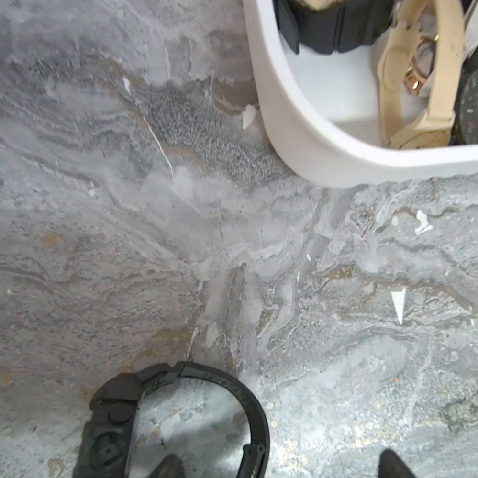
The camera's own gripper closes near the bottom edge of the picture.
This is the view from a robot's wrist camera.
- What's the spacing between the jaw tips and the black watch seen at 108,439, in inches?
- 2.4 in.
